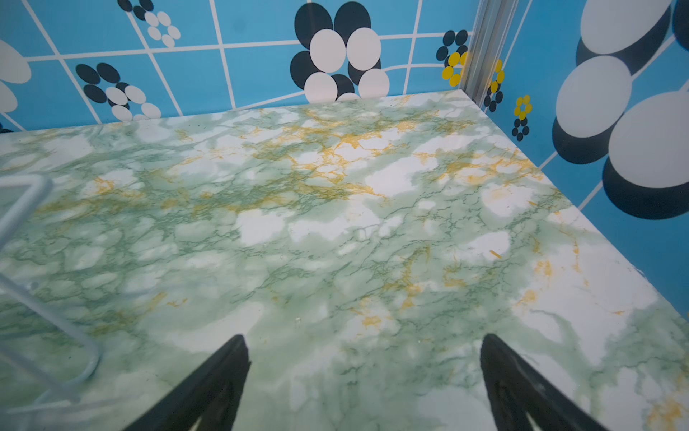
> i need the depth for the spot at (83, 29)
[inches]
approx. 12.1 inches
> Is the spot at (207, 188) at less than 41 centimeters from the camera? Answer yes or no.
yes
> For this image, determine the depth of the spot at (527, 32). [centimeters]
approx. 33.3 centimeters
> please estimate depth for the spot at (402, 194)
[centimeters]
approx. 24.9 centimeters
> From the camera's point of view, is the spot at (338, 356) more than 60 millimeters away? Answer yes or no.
yes
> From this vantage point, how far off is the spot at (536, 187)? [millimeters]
approx. 257 millimeters
